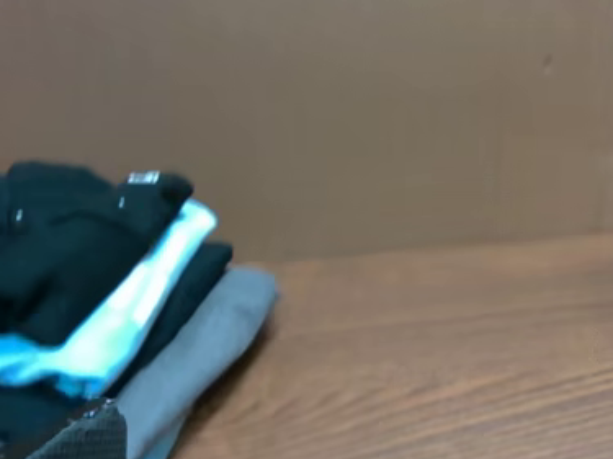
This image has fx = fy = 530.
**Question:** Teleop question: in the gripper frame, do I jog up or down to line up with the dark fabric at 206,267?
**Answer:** Down.

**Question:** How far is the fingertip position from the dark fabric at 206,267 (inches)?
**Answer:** 14.9 inches.

